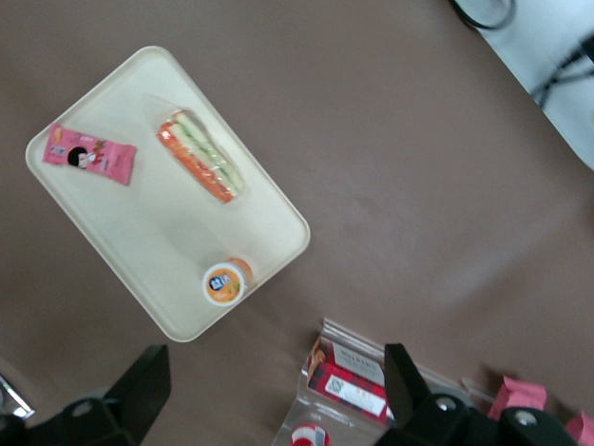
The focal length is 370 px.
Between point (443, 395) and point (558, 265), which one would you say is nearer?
point (443, 395)

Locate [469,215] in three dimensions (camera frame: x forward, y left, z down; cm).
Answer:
(53.9, -25.6, -1.1)

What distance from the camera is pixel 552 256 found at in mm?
537

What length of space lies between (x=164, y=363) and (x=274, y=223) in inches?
16.28

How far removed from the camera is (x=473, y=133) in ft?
1.76

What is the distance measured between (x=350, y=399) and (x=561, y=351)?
13.71 inches

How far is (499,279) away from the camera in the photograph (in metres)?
0.54

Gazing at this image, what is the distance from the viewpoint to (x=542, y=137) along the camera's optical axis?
0.54 metres

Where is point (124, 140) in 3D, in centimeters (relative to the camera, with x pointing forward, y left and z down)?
(55.2, 25.9, -12.5)

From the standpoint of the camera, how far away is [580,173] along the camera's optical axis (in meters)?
0.53

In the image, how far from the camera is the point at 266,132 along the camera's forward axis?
0.55 metres

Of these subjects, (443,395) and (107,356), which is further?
(107,356)

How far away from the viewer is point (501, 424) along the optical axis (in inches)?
3.65

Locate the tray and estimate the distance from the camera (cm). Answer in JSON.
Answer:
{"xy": [158, 244], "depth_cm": 55.3}

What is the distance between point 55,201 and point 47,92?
0.16 m

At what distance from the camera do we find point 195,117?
0.55m

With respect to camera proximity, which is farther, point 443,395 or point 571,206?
point 571,206

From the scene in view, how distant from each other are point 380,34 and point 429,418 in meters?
0.56
